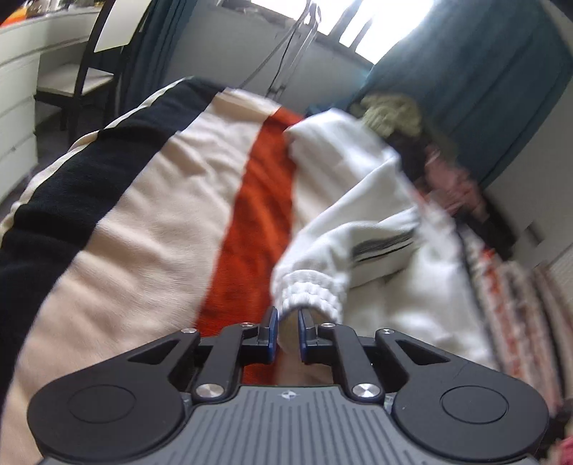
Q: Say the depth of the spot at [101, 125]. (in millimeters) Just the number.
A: 1253
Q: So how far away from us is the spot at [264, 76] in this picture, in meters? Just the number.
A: 1.384
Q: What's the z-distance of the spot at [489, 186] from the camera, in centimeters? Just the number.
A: 181.2
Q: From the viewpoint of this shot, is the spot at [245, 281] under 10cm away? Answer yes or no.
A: No.
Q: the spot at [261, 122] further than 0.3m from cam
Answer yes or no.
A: Yes.
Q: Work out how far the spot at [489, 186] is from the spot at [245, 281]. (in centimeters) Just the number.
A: 243.0
